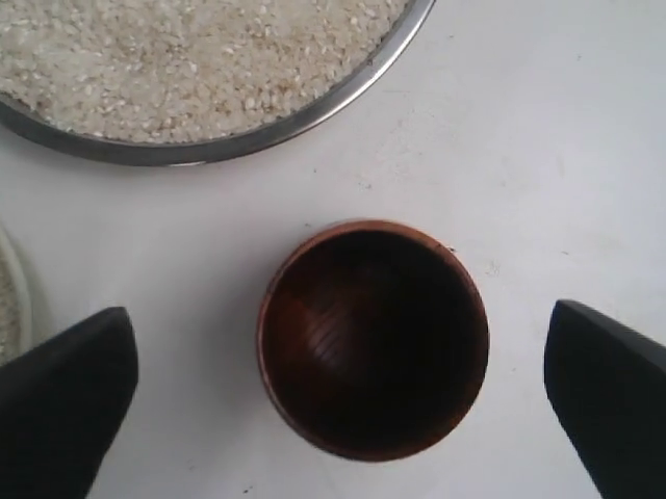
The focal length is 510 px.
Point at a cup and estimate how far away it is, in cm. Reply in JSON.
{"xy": [374, 338], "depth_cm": 21.2}
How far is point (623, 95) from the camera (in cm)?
23.5
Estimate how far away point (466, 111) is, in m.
0.233
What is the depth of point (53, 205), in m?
0.227
